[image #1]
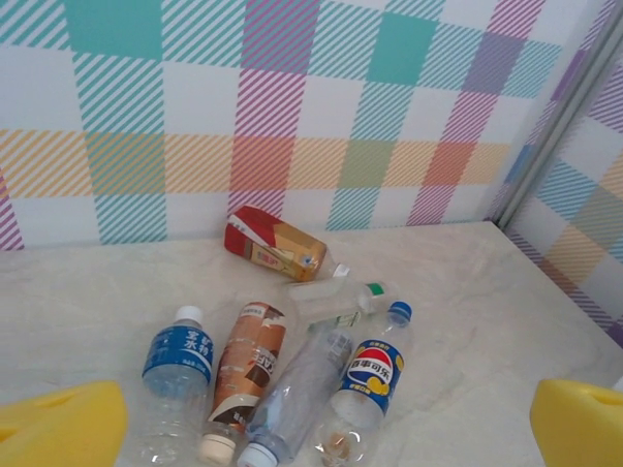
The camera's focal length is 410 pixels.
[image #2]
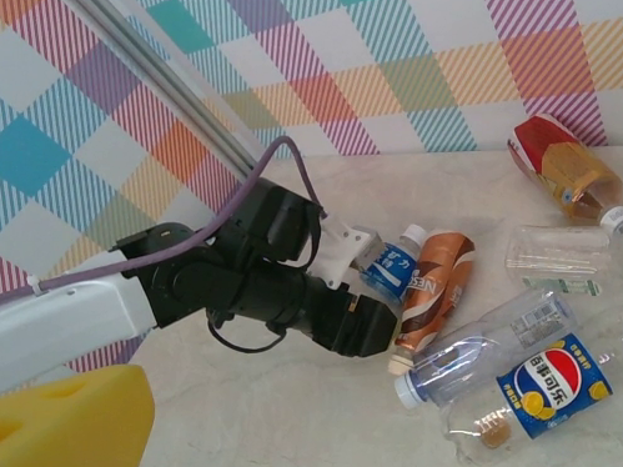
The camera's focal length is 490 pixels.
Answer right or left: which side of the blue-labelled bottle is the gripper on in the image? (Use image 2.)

left

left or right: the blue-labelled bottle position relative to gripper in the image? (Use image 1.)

left

